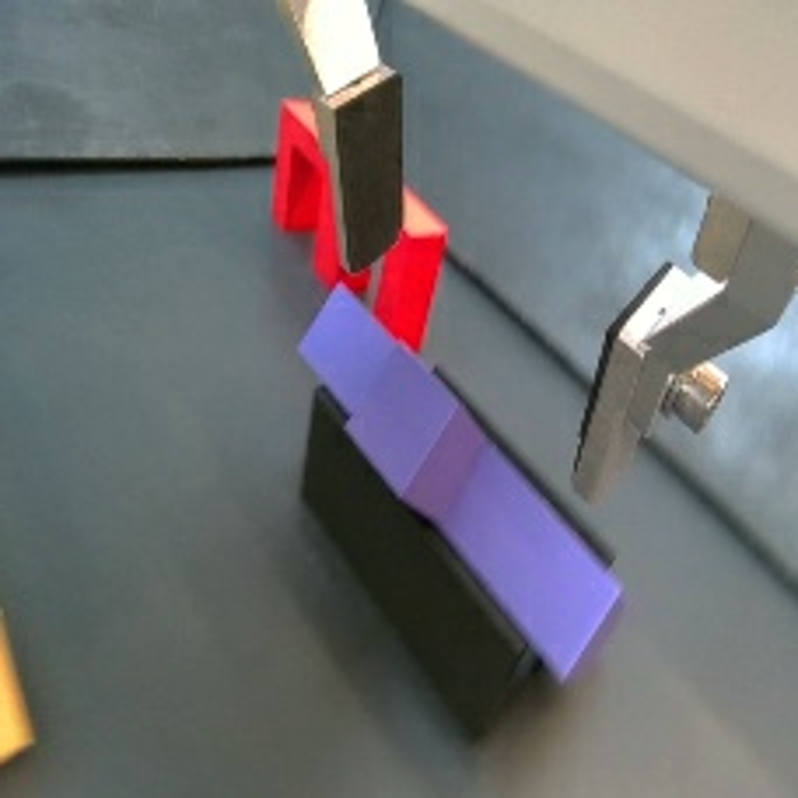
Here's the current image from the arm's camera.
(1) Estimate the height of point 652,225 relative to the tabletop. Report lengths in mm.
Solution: 83 millimeters
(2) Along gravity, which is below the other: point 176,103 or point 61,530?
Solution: Point 61,530
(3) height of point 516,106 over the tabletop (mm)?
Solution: 91 millimeters
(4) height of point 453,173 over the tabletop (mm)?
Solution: 40 millimeters
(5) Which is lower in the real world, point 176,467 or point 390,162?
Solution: Point 176,467
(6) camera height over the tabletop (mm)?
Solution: 189 millimeters
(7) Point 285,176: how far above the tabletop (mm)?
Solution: 30 millimeters
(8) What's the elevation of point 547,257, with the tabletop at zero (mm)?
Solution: 39 millimeters
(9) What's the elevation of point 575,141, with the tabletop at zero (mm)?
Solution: 94 millimeters
